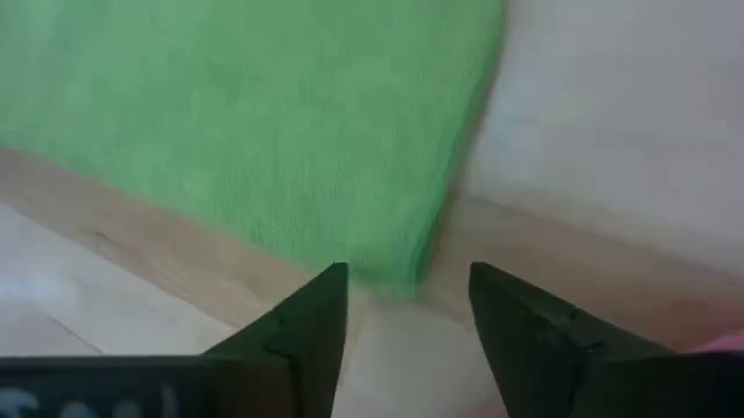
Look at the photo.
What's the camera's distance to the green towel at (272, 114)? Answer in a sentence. The green towel sits about 14.5 centimeters away.
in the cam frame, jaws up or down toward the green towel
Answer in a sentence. The gripper should go up.
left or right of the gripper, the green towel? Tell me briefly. My answer: left.
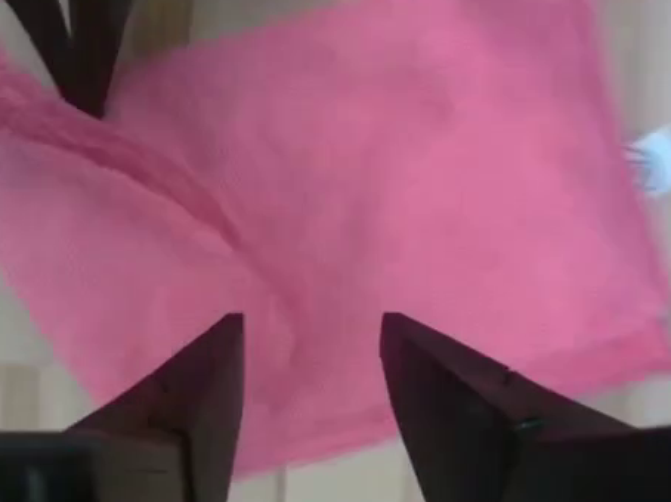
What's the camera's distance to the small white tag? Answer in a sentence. The small white tag sits about 17.0 centimeters away.
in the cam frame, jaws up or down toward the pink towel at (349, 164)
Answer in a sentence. The gripper should go up.
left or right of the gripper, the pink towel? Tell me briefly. My answer: right.
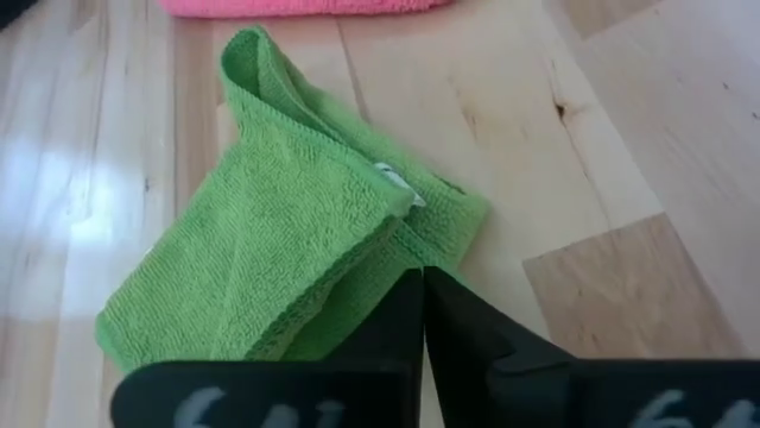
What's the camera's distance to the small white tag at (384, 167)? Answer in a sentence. The small white tag at (384, 167) sits about 12.7 centimeters away.
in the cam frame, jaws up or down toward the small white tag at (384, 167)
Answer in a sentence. The gripper should go up.
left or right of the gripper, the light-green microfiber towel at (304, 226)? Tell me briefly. My answer: left.
